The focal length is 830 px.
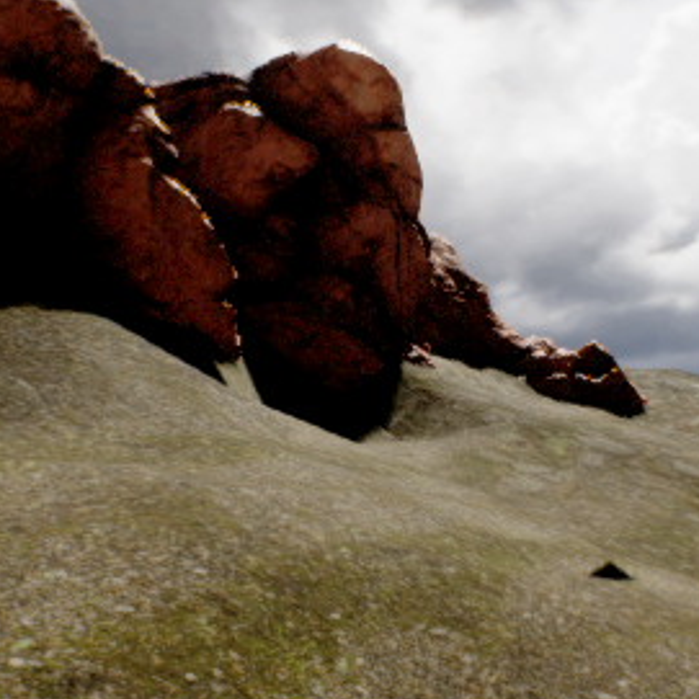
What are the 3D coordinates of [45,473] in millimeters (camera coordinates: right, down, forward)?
(-2396, 1012, 6678)

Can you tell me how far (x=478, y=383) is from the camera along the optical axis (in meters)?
19.9

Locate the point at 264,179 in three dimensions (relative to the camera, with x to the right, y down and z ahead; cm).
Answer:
(-197, -399, 2027)

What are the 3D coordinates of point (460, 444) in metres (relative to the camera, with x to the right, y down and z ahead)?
(2.05, 1.78, 14.80)

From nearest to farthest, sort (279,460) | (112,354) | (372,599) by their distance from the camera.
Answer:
(372,599) → (279,460) → (112,354)

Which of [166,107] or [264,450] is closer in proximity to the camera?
[264,450]

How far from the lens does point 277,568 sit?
5851mm

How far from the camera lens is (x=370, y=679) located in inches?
194

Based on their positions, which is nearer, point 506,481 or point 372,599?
point 372,599

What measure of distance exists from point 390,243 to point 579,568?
14.7 m

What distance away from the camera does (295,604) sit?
548 centimetres

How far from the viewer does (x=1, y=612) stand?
15.3ft

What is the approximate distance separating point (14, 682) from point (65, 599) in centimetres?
83

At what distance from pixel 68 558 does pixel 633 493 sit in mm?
11126

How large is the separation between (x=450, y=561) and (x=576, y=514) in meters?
5.91

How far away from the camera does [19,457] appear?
7527 millimetres

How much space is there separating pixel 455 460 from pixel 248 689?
9486mm

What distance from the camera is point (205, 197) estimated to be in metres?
20.4

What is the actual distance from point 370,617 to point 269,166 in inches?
633

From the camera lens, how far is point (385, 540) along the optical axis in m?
6.83

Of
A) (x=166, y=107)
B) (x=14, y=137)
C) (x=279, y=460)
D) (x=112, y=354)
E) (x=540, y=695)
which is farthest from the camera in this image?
(x=166, y=107)

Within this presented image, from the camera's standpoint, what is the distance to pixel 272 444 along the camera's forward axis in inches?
393
